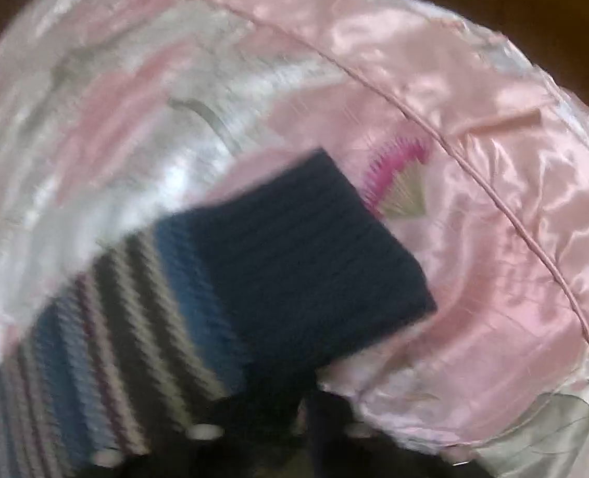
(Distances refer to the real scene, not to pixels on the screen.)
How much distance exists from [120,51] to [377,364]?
1.272 ft

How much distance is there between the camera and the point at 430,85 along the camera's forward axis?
0.519 ft

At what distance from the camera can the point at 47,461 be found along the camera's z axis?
0.120m

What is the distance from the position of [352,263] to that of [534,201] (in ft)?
0.320

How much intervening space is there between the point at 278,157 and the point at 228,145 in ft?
0.103

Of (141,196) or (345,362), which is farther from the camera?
(141,196)

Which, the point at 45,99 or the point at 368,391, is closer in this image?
the point at 368,391

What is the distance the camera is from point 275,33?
211mm

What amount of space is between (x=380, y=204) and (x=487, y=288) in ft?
0.193

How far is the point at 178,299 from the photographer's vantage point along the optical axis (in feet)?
0.450

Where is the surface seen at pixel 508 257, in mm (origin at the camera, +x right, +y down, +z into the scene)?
(92, 4, 117)

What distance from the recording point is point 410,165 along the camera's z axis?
0.463ft

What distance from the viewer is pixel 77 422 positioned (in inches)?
4.87

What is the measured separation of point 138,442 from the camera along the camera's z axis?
0.114 m

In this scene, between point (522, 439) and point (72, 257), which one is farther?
point (72, 257)

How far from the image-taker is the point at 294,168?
15.2cm

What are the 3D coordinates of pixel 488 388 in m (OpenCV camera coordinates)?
(0.078, 0.055, 0.099)

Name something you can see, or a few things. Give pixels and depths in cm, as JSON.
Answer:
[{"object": "sleeve", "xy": [187, 309], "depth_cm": 13.4}, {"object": "navy ribbed cuff", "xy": [311, 257], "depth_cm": 13.3}]
